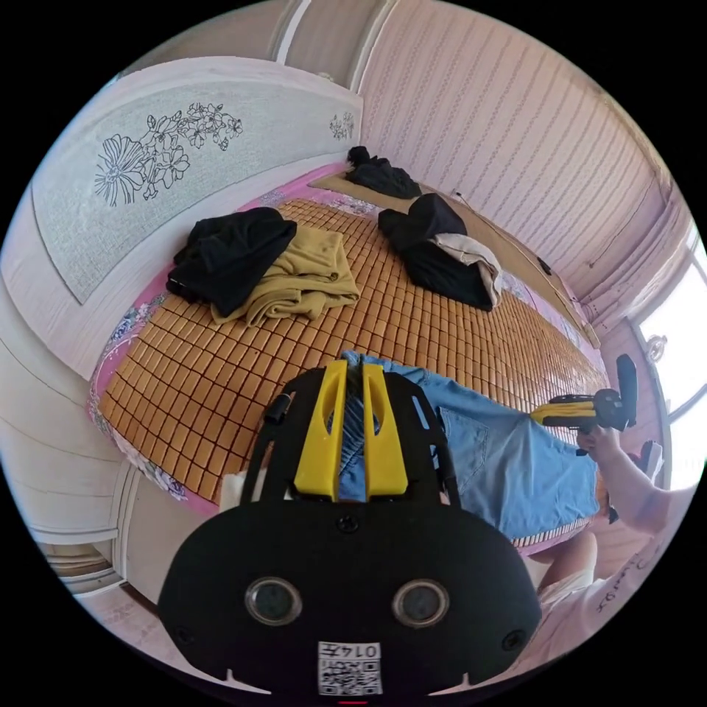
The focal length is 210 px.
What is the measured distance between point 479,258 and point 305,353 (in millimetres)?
546

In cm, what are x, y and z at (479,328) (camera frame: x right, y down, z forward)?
(33.5, -8.7, 51.1)

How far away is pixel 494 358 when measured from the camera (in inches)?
18.88

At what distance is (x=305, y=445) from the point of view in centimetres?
7.2

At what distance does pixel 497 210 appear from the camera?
1.145 m

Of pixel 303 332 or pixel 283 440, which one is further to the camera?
pixel 303 332

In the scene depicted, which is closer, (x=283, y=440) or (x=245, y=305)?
(x=283, y=440)

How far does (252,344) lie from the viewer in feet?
1.089

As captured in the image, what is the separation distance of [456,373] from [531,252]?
5.628ft

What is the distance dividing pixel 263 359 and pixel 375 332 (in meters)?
0.219

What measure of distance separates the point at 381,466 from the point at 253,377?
29.7 cm

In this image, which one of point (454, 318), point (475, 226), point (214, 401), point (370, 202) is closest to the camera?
point (214, 401)

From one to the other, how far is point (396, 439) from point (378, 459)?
0.45 inches

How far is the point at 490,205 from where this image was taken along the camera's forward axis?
1.139 metres

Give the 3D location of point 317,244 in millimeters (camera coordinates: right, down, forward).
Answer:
(-90, -258, 420)

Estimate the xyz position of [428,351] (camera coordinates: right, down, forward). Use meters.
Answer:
(0.150, -0.017, 0.424)

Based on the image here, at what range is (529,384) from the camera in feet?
1.589

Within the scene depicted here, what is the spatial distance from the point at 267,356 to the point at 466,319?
491 mm

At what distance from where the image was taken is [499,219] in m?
1.188

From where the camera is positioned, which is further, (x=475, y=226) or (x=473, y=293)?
(x=475, y=226)

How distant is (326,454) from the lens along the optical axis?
0.229ft

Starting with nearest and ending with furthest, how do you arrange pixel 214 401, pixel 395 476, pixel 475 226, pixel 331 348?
pixel 395 476 → pixel 214 401 → pixel 331 348 → pixel 475 226

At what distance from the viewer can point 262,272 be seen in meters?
0.325
